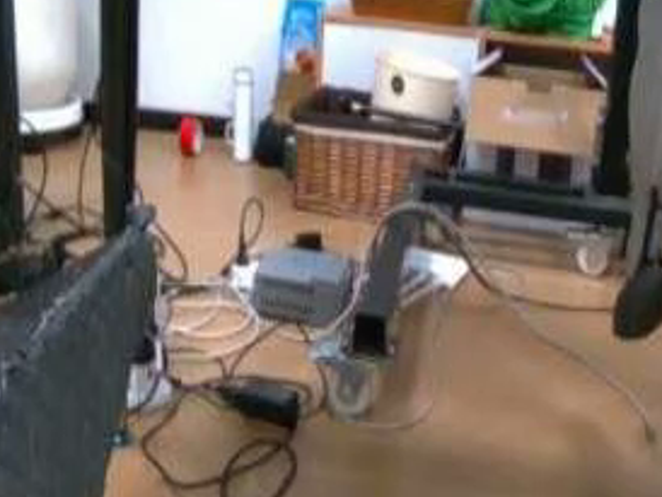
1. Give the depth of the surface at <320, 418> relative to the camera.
Its depth is about 1.31 m.
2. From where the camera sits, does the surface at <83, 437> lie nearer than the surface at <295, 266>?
yes
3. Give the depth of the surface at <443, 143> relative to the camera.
Roughly 2.09 m.
